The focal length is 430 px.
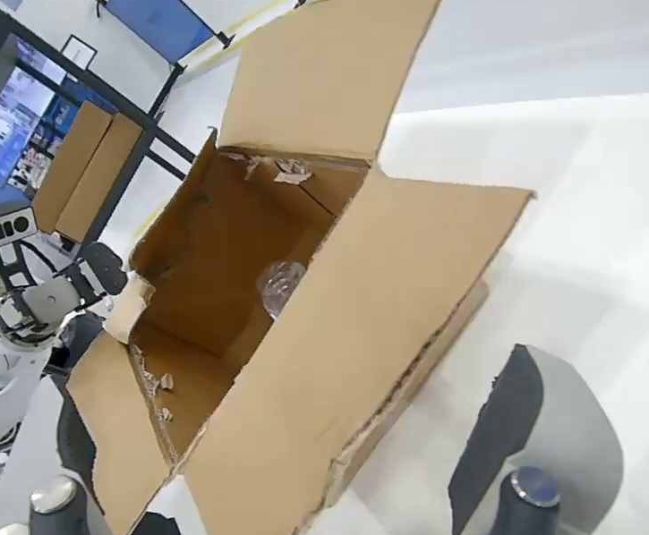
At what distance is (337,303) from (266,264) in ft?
1.21

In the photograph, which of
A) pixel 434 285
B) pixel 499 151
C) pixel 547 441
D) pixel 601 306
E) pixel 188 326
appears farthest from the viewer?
pixel 188 326

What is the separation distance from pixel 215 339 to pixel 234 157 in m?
0.23

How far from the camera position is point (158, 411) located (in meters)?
0.33

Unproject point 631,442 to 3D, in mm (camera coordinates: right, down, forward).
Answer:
(179, 102, 240)

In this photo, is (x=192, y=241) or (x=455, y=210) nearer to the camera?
(x=455, y=210)

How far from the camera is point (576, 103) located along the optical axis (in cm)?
39.2

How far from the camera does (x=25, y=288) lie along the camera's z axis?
1.422 ft

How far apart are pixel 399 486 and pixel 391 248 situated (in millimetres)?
218

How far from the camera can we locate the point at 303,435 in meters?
0.20

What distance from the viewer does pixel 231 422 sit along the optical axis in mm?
246

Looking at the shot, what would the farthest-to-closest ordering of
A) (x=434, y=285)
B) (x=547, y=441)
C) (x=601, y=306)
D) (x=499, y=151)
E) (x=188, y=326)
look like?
1. (x=188, y=326)
2. (x=499, y=151)
3. (x=601, y=306)
4. (x=434, y=285)
5. (x=547, y=441)

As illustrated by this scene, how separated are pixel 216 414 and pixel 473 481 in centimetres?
21.2

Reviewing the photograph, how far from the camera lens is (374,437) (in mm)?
359

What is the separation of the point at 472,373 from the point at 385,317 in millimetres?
177

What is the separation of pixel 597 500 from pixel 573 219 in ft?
1.02

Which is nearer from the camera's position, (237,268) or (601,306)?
(601,306)

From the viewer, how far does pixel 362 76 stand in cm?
30.2

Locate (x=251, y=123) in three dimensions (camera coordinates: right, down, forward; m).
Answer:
(-0.072, -0.135, 0.441)

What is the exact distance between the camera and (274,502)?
192mm

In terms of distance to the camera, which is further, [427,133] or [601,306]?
[427,133]

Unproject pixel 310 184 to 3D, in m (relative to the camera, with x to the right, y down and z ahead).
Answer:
(-0.014, -0.072, 0.425)

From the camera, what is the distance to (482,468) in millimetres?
82
